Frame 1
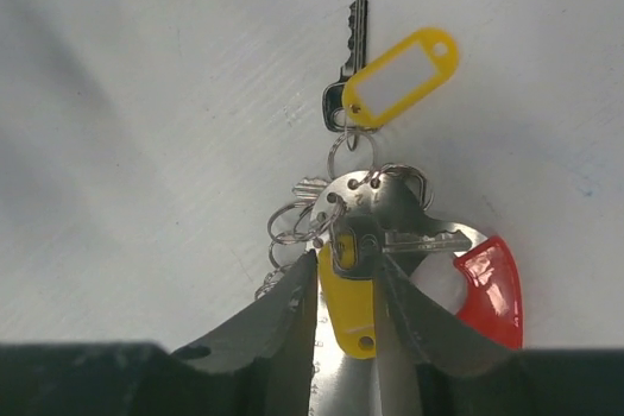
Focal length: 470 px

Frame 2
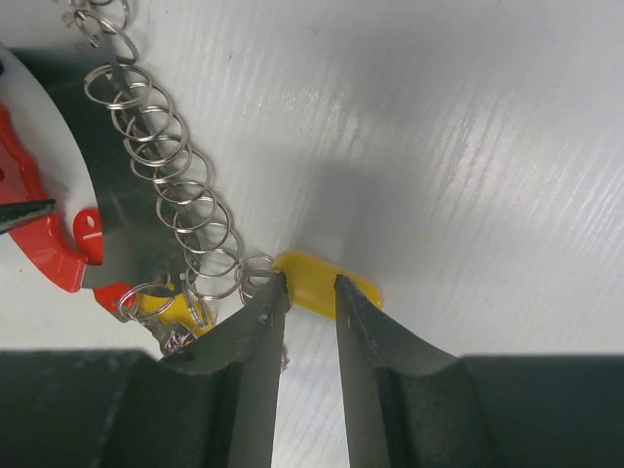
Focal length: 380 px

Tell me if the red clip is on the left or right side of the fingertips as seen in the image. left
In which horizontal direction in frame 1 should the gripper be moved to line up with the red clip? right
